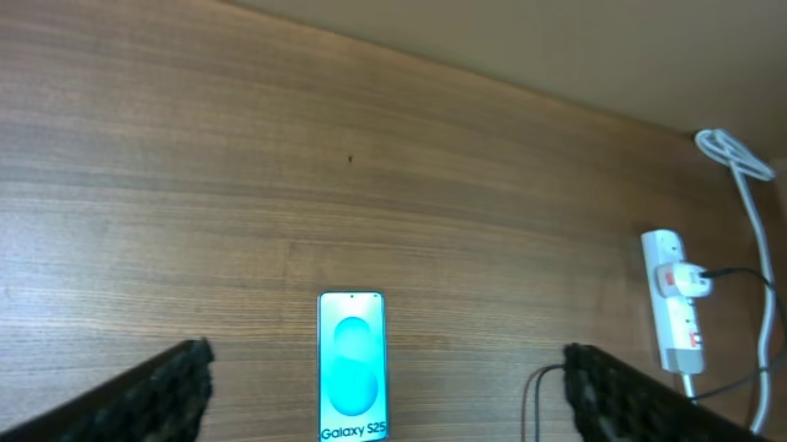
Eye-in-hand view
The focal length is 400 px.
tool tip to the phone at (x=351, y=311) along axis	259 mm
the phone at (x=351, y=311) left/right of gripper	Left
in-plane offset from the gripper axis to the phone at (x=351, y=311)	45 mm to the left; 193 mm down
